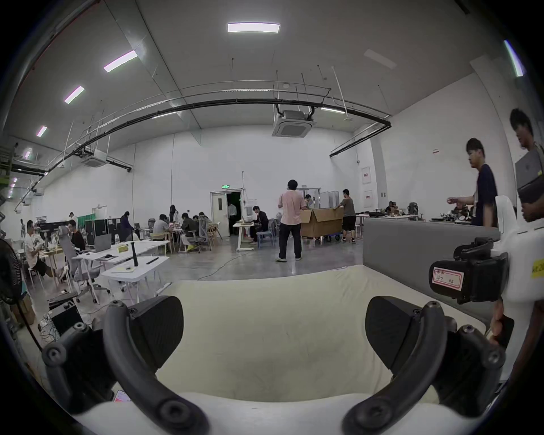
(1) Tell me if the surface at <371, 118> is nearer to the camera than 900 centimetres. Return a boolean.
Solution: true
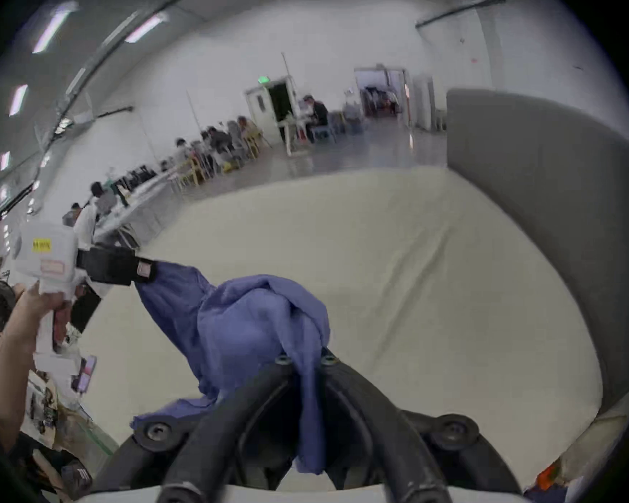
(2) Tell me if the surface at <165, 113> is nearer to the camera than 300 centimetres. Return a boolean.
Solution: false
